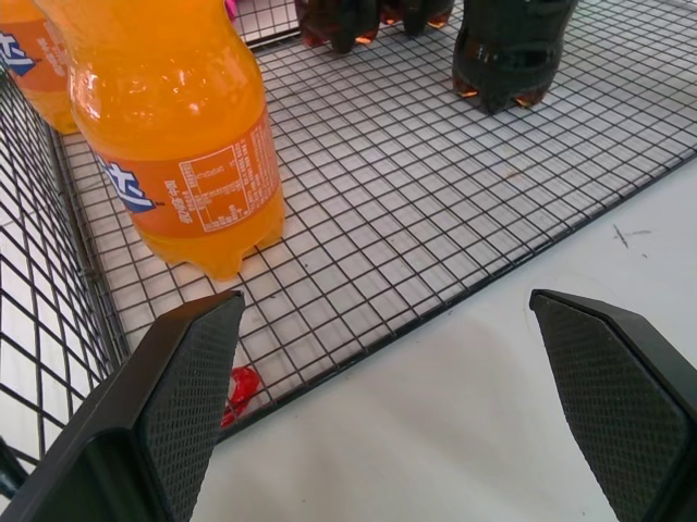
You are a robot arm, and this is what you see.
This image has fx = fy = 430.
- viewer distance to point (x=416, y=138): 25 cm
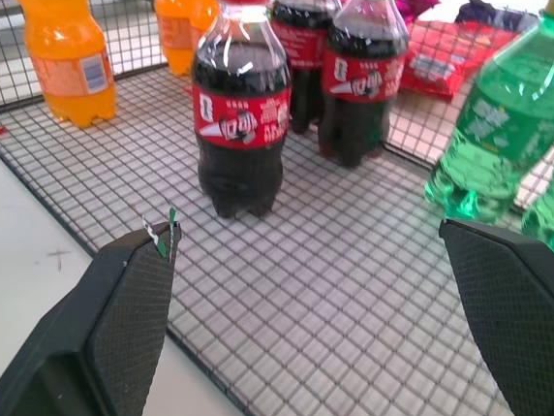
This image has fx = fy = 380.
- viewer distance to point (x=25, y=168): 32 cm
